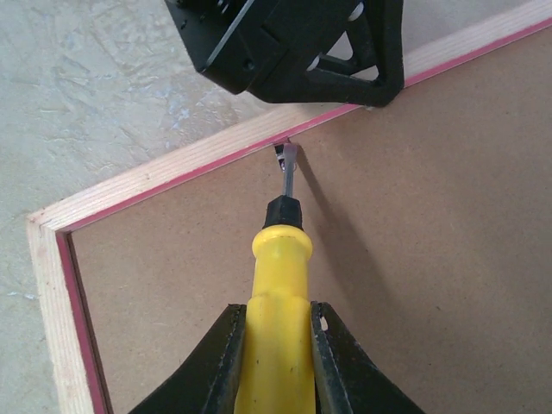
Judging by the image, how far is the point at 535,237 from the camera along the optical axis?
5.66 inches

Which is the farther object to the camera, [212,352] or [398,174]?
[398,174]

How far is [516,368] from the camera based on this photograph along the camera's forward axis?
131 millimetres

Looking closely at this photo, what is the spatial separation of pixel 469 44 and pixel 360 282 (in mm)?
133

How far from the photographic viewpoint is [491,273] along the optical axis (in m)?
0.141

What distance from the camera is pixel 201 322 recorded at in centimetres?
14.9

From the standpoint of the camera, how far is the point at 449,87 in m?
0.168

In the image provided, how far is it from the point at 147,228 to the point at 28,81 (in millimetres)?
134

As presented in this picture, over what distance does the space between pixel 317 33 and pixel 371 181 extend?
0.077 metres

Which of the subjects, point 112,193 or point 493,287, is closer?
point 493,287

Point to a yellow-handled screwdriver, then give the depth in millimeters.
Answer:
(280, 260), 95 millimeters

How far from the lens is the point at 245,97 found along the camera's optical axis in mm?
190

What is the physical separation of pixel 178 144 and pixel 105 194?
46 mm

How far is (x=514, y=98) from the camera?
6.44 inches

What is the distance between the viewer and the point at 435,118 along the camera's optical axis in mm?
164

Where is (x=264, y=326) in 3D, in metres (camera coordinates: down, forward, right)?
(0.029, 0.081, -0.003)

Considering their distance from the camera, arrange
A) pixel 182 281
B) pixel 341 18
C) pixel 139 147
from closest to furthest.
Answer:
pixel 341 18
pixel 182 281
pixel 139 147

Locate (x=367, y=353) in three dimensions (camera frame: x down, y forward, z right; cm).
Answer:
(6.1, 13.9, 3.8)
